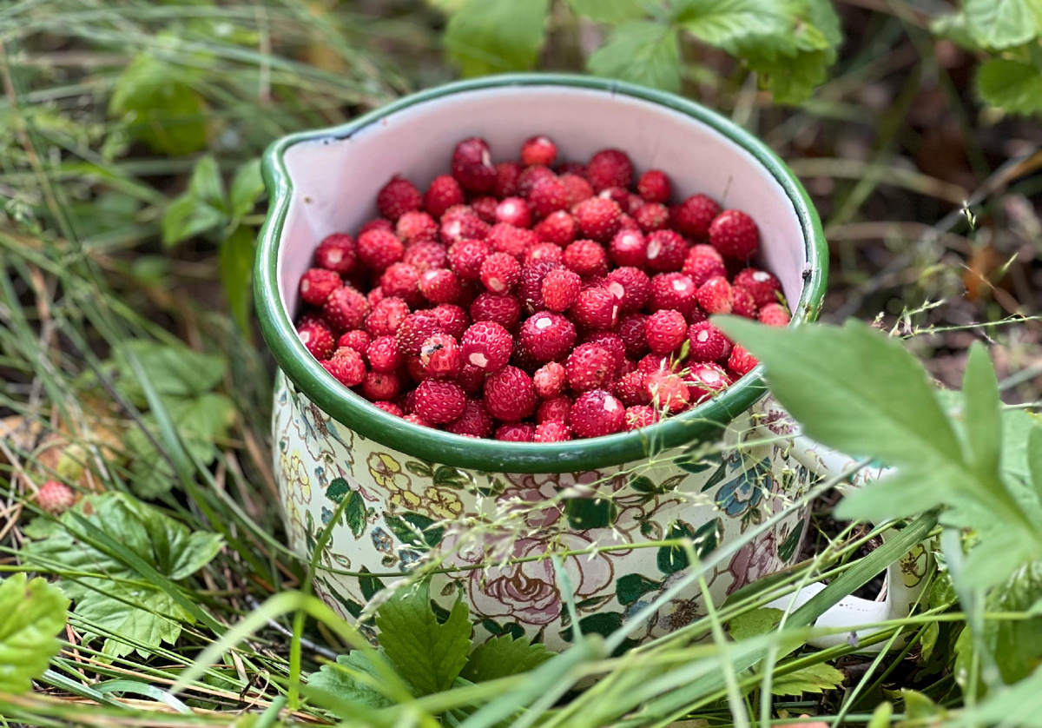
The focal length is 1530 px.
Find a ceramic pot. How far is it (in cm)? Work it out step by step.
Location: (531, 481)
Edges: (417, 95), (630, 638)
Size in the image = sqrt((630 - 417)^2 + (638 - 95)^2) = 583 px
Real size: about 11.7 cm
Distance = focal length * real size / size in the image = 1530 * 11.7 / 583 = 30.7 cm
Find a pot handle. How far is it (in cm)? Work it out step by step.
Location: (896, 573)
Edges: (769, 396), (881, 649)
Size in the image = sqrt((881 - 769)^2 + (649 - 396)^2) = 277 px
Real size: about 5.5 cm
Distance = focal length * real size / size in the image = 1530 * 5.5 / 277 = 30.4 cm
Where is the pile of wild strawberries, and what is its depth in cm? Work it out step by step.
Location: (535, 298)
Edges: (306, 307), (781, 290)
Size in the image = sqrt((781 - 306)^2 + (307 - 290)^2) = 475 px
Real size: about 10.3 cm
Distance = focal length * real size / size in the image = 1530 * 10.3 / 475 = 33.2 cm
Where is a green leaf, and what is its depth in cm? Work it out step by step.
Location: (424, 639)
Edges: (395, 594), (451, 685)
Size in the image = sqrt((451 - 395)^2 + (685 - 594)^2) = 107 px
Real size: about 2.1 cm
Distance = focal length * real size / size in the image = 1530 * 2.1 / 107 = 30.0 cm
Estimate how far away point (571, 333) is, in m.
0.317
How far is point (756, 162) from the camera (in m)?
0.344
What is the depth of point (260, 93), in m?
0.457
